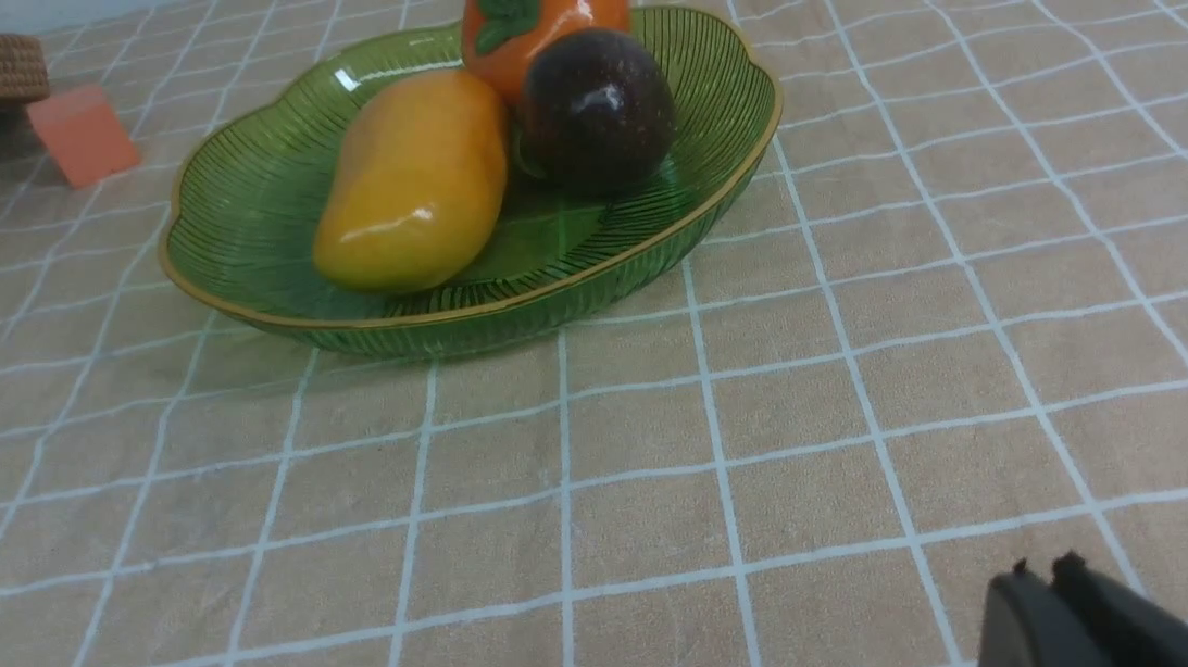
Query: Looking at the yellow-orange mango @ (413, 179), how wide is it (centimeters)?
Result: Around 6.5 cm, I'd say.
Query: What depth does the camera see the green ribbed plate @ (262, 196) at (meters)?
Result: I'd say 0.443 m.
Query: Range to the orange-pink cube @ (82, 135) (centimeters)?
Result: Its depth is about 50.4 cm.
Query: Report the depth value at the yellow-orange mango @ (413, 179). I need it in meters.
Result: Maybe 0.360 m.
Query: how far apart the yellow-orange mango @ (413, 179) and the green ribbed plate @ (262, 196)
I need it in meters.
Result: About 0.121 m, straight-line.
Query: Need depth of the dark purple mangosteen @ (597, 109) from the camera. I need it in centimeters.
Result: I'd estimate 37.7 cm.
